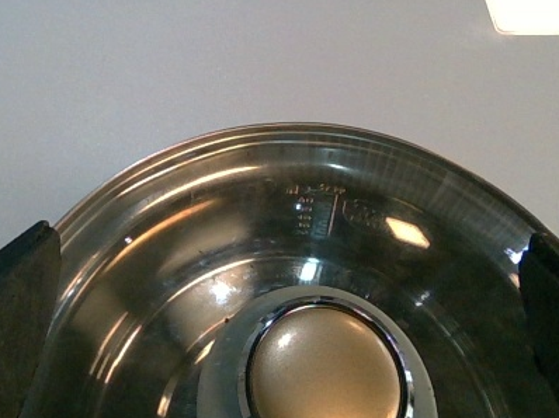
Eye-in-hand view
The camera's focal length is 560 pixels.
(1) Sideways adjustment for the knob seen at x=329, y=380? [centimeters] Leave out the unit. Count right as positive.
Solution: +1.5
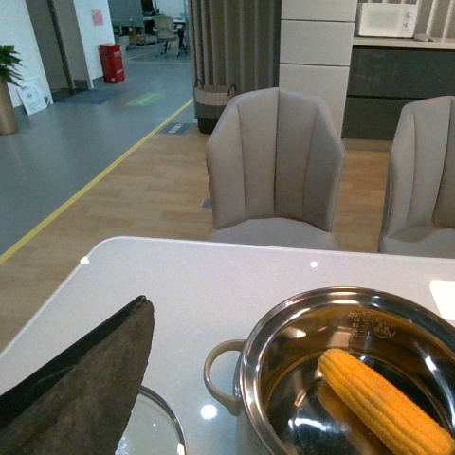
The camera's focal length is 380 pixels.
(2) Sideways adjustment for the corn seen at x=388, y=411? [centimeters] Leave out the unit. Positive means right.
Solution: +10.7
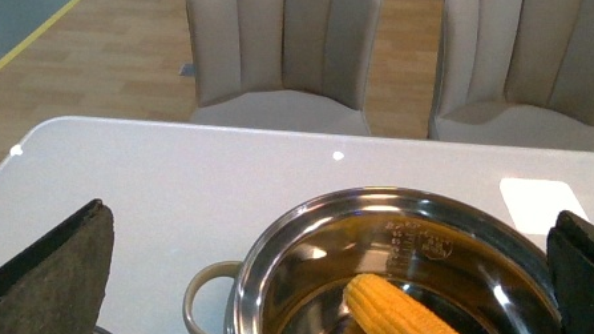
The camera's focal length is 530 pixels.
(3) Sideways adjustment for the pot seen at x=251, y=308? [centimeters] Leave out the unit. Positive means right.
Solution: -2.7
